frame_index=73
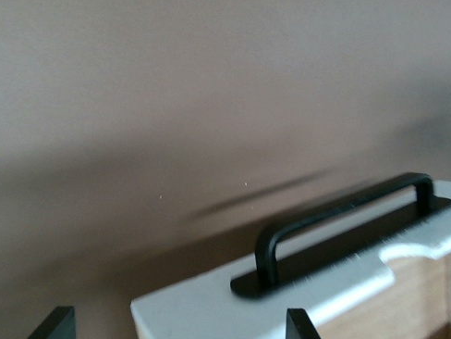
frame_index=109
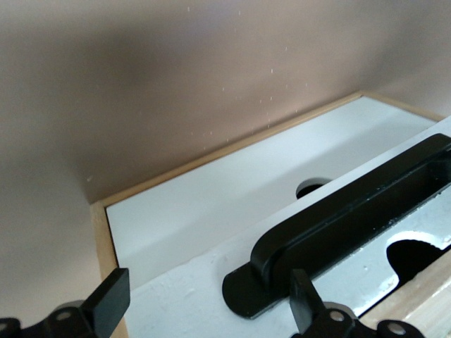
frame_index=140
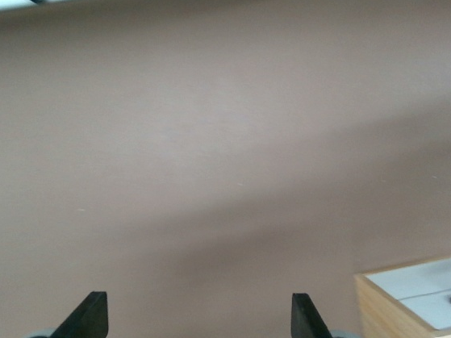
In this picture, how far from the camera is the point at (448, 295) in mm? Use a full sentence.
In this image, the depth of the point at (448, 295) is roughly 442 mm.
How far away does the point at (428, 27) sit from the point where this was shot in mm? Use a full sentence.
The point at (428, 27) has a depth from the camera of 552 mm.
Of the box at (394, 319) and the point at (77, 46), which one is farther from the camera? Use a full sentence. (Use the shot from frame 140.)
Seen from the camera, of the point at (77, 46) and the box at (394, 319) the further one is the point at (77, 46).
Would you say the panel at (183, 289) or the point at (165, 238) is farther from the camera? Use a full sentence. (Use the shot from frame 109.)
Comparing the point at (165, 238) and the panel at (183, 289), the more distant object is the point at (165, 238).
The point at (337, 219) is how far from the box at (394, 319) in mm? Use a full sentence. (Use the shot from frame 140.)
The direct distance between the box at (394, 319) and the point at (337, 219) works out to 176 mm.
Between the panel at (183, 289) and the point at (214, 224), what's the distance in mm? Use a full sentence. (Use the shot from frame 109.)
The straight-line distance between the panel at (183, 289) and the point at (214, 224) is 60 mm.
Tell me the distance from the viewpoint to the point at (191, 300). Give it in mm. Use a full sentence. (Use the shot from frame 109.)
From where the picture was taken, the point at (191, 300) is about 171 mm away.
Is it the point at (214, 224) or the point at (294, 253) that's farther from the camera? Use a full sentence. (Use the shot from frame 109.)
Of the point at (214, 224) and the point at (294, 253), the camera is farther from the point at (214, 224).
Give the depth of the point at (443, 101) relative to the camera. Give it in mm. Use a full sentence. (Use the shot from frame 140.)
The point at (443, 101) lies at roughly 560 mm from the camera.
